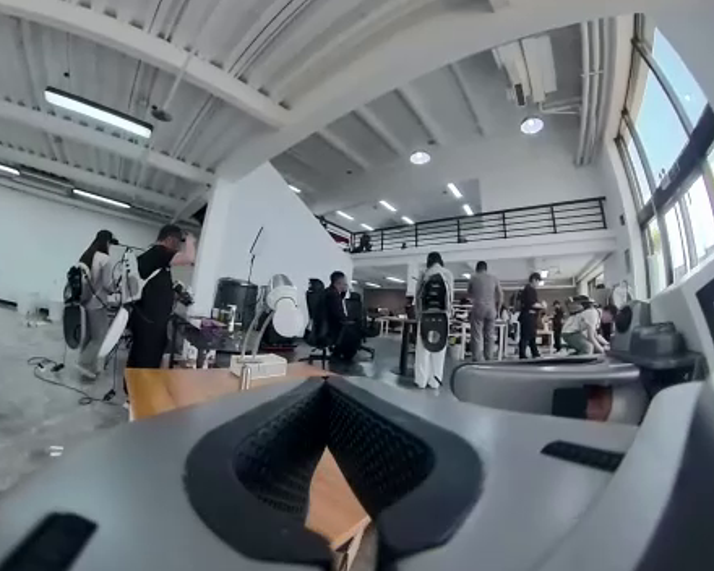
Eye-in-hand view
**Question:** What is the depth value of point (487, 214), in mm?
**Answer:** 6552 millimetres

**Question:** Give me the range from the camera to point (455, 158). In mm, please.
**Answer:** 7191 millimetres

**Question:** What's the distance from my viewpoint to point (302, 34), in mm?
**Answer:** 1221 millimetres

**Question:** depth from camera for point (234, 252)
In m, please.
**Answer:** 3.680 metres

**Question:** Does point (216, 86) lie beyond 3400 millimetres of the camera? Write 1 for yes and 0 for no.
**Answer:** 0

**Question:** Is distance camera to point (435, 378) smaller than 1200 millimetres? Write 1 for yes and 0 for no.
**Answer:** 0

